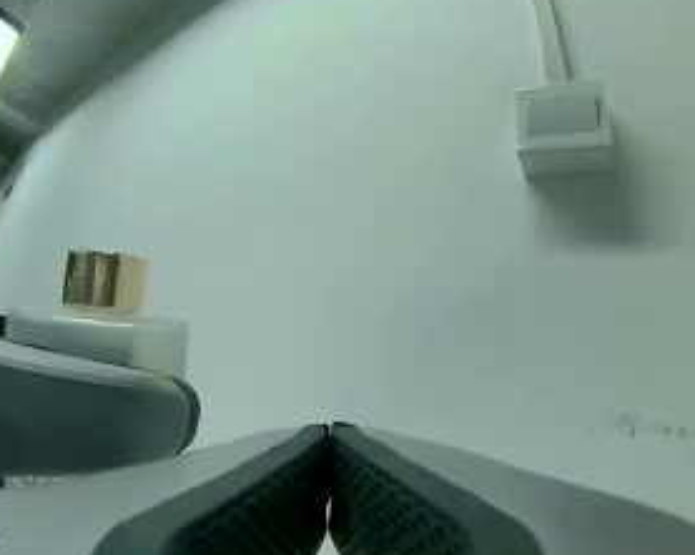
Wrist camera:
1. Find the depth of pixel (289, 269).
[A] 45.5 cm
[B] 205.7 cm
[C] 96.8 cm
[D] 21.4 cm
A
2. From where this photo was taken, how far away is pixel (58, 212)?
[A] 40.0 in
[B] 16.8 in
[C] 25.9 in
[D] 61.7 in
A
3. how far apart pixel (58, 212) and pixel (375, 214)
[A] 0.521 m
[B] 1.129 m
B
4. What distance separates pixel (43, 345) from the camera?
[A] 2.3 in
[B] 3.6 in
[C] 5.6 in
B
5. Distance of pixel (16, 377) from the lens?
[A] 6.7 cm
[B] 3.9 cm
A
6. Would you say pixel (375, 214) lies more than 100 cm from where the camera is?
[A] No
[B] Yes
A
